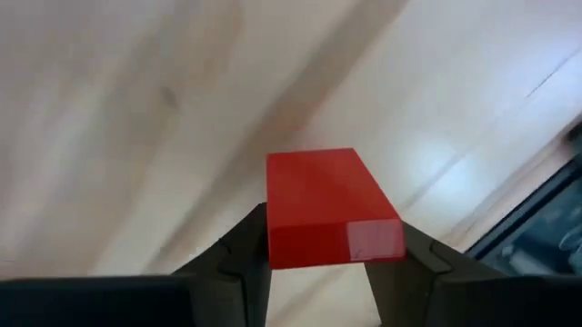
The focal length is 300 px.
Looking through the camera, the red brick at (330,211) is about 7 centimetres away.
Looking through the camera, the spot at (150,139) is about 11 centimetres away.
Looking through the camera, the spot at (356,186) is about 8 centimetres away.
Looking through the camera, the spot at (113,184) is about 12 centimetres away.
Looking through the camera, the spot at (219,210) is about 13 centimetres away.
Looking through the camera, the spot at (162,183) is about 12 centimetres away.
